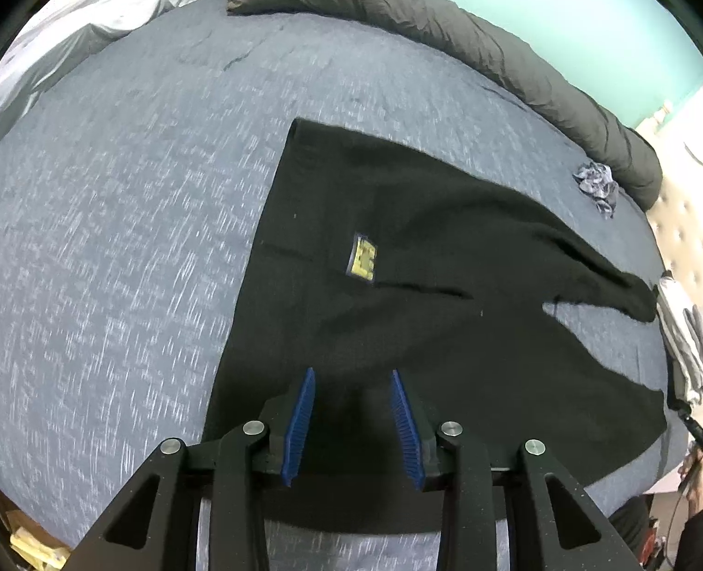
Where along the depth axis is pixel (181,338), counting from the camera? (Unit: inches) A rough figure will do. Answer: roughly 7 inches
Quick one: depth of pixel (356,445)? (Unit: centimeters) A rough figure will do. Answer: roughly 16 centimeters
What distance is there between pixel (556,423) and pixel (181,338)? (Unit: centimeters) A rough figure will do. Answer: roughly 35 centimeters
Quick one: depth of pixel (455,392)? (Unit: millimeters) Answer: roughly 199 millimeters
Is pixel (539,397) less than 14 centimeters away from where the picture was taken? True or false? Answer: false
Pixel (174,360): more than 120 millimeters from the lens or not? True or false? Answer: true
